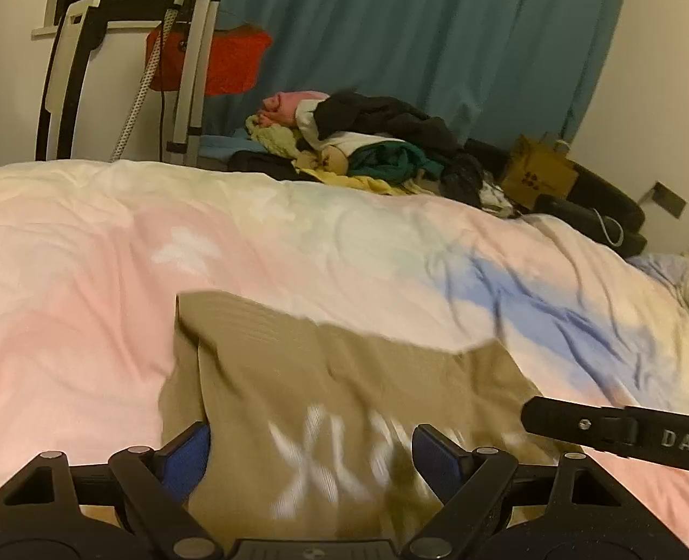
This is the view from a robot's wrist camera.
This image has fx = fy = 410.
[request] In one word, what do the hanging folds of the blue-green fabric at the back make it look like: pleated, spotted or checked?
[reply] Pleated
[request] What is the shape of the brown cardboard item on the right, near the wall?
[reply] Boxy, with flat sides
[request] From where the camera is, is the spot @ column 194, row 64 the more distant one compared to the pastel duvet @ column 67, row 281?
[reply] Yes
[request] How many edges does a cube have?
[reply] Twelve edges
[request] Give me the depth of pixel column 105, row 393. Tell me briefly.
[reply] Maybe 20.0 centimetres.
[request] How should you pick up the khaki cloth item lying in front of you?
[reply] Pinch a raised fold of the fabric gently and lift it slowly so it doesn't snag or drag the bedding.
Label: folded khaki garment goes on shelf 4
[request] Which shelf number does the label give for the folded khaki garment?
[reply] The label says it goes on shelf 4.
